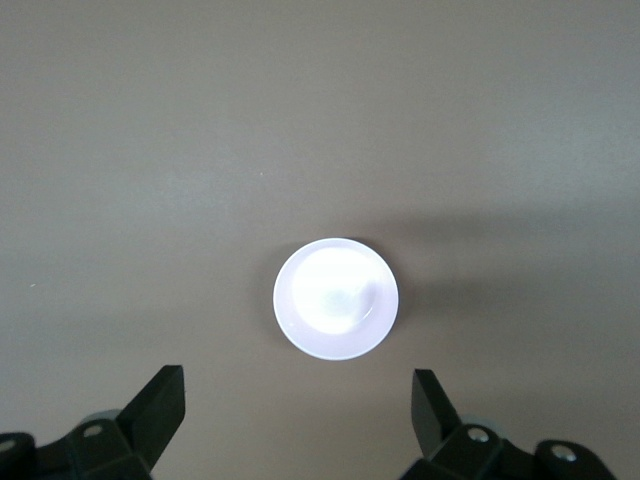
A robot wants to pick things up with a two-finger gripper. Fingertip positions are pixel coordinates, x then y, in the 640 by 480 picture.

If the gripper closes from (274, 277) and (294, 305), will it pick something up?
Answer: No

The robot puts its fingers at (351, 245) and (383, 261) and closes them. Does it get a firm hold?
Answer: No

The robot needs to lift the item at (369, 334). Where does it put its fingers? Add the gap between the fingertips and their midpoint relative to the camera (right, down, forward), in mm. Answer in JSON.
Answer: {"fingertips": [[267, 290], [301, 291]], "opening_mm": 36, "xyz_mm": [-40, 49, 407]}

